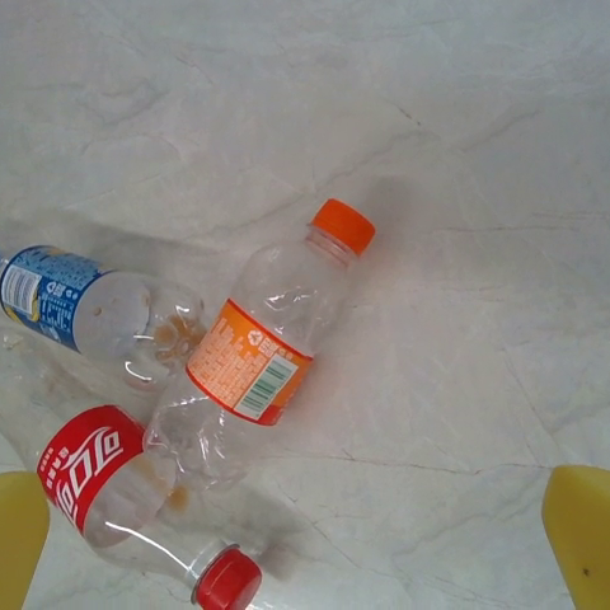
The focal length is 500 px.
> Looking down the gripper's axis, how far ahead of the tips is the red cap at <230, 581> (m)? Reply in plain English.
The forward distance from the fingertips along the tool axis to the red cap at <230, 581> is 0.079 meters.
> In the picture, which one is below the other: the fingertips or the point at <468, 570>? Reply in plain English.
In the picture, the point at <468, 570> is below the fingertips.
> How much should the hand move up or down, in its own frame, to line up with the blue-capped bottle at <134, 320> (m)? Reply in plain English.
For the arm to point straight at the blue-capped bottle at <134, 320>, its up/down shift in gripper coordinates is 0.052 meters down.
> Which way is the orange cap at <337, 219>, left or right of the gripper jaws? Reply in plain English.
The lateral correction needed for the orange cap at <337, 219> is to the right.
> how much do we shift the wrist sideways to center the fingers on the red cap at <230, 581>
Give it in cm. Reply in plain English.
Lining my fingers up with the red cap at <230, 581> takes a sideways move of 2.7 centimeters left.
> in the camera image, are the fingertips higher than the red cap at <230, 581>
Yes.
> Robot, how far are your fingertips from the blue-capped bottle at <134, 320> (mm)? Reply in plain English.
The distance from the fingertips to the blue-capped bottle at <134, 320> is 194 millimeters.
